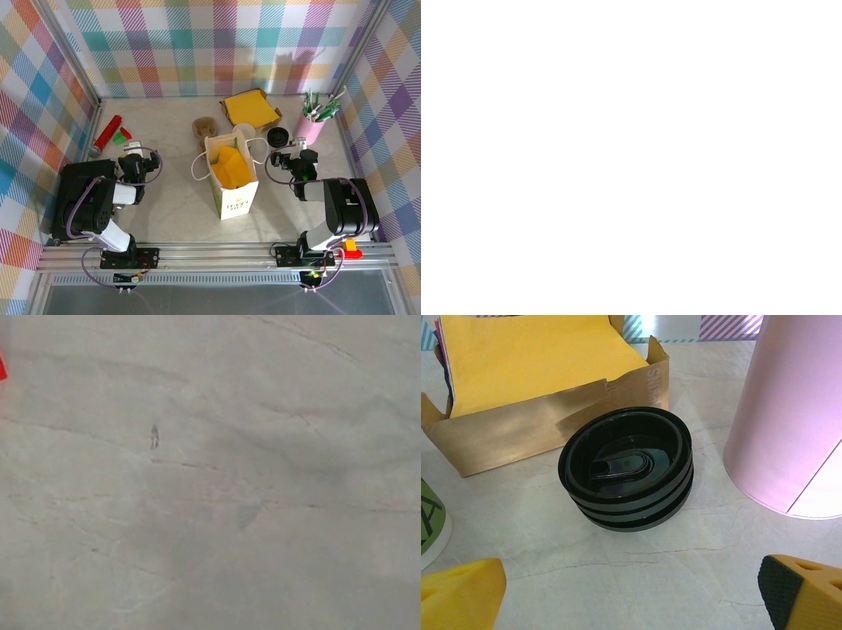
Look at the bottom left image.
### Work out which of the point at 192,551 and the point at 90,326 is closer to the camera.
the point at 192,551

### Which of these two is further from the camera: the point at 9,438, the point at 419,392?
the point at 419,392

### Could you tell me how far apart the point at 419,392 and the point at 90,326 really are?
12.5 cm

### The point at 234,506 and the point at 192,551: distance?
2.1 cm

### Looking at this photo, what's the depth of the point at 26,392?
21.5 cm

### Camera distance of the point at 13,368?
22.2 cm

### distance camera the point at 234,506
19.4 cm

